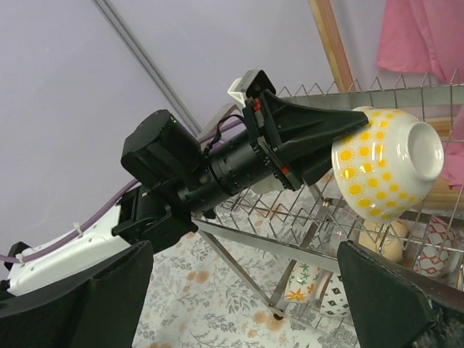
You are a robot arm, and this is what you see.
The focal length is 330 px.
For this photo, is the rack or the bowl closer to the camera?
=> the bowl
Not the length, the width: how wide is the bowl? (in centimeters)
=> roughly 8.9 centimeters
